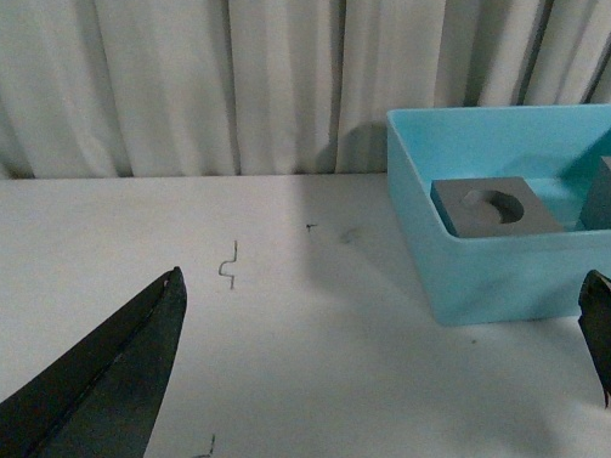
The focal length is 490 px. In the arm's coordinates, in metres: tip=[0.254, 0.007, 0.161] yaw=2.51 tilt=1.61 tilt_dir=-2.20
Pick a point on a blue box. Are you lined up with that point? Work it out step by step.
Blue box: at (524, 283)
Spot straight below the gripper: below the picture
Error right in the picture ≈ 0.155 m
Error up in the picture ≈ 0.220 m
Picture right, in the arm's axes = (cos(yaw), sin(yaw)) = (cos(2.51), sin(2.51)) = (-0.807, 0.590)
Picture up, in the arm's axes = (-sin(yaw), cos(yaw)) = (-0.590, -0.807)
Move = error right × picture right + error up × picture up = 0.155 × (-0.807, 0.590) + 0.220 × (-0.590, -0.807) = (-0.255, -0.086) m
Target = tip + move = (0.254, 0.007) + (-0.255, -0.086) = (-0.001, -0.079) m
Distance to move = √((-0.255)² + (-0.086)²) = 0.269 m
Lined up (within 0.02 m)? 0.269 ≥ 0.02, so no
